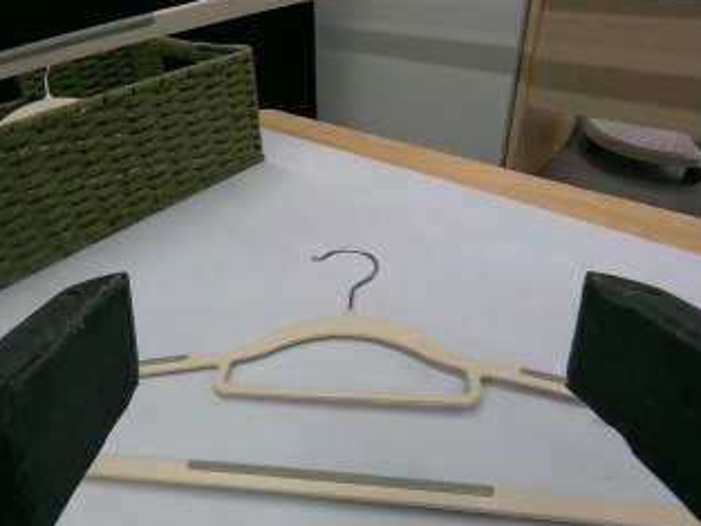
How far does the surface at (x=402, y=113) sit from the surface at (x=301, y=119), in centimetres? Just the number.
103.3

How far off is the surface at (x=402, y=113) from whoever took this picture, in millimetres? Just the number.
1640

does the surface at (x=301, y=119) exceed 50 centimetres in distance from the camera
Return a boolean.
true

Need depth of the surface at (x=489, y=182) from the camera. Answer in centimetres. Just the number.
52.1

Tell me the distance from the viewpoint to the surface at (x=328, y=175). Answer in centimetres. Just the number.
50.7

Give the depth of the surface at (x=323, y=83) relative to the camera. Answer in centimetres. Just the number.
172.9

